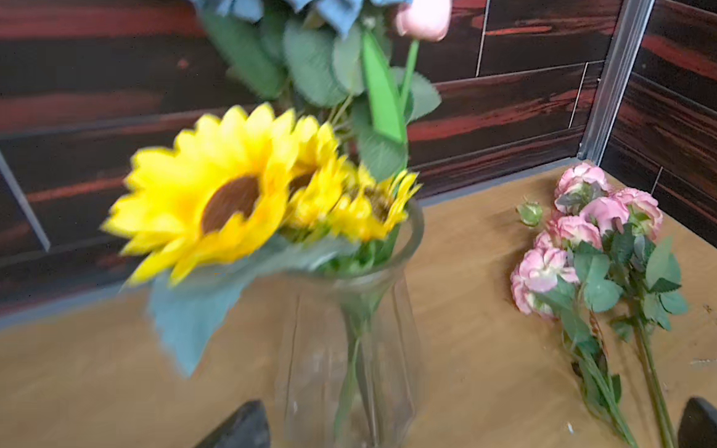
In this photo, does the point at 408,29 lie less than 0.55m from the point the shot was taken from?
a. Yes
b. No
a
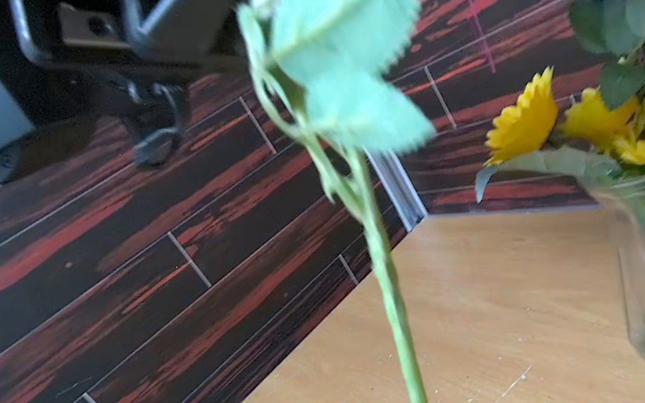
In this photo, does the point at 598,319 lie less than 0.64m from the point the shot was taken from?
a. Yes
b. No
a
